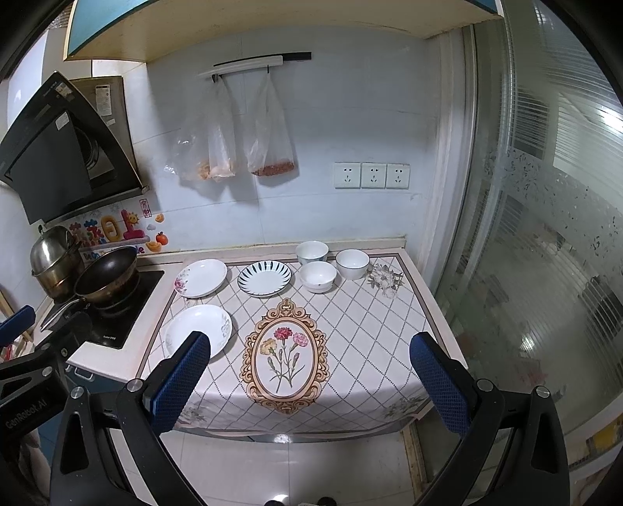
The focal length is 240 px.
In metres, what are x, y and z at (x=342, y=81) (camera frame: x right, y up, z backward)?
(0.096, 0.534, -0.549)

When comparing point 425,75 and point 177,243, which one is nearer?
point 425,75

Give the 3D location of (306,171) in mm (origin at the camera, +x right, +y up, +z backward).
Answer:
(-8, 298, -731)

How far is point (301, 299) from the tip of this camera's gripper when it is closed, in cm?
59.6

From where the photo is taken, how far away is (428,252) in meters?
0.770

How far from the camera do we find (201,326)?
0.641m

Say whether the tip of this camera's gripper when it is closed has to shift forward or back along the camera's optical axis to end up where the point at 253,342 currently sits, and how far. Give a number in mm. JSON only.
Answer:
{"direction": "forward", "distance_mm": 471}

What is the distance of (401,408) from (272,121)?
88.4 centimetres

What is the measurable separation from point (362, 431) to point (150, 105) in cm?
127.7

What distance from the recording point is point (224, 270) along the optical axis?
0.828m

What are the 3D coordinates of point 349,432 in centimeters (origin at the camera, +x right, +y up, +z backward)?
(12.8, -53.9, -63.1)

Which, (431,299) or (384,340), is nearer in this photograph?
(384,340)

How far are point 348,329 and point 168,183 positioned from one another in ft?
2.515

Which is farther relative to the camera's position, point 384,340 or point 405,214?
point 405,214

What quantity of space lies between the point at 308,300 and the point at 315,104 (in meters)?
0.589

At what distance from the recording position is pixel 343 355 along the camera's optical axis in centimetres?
55.8

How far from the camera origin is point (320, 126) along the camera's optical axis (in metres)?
0.639

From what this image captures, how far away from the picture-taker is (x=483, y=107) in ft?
1.388

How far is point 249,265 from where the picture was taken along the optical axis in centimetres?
86.9

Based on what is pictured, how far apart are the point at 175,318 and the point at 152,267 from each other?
0.409 meters

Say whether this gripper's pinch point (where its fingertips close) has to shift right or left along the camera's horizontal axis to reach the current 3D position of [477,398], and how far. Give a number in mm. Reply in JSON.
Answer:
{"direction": "right", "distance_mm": 58}

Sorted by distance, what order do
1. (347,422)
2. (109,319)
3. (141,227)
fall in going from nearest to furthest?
(347,422) → (109,319) → (141,227)

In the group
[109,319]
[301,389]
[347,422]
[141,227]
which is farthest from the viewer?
[141,227]

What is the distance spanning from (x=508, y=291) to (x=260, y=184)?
2.644ft

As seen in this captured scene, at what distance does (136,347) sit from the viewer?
566mm

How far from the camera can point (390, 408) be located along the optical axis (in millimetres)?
528

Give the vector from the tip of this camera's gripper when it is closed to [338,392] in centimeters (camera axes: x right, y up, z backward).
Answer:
(6.4, -24.7, -35.1)
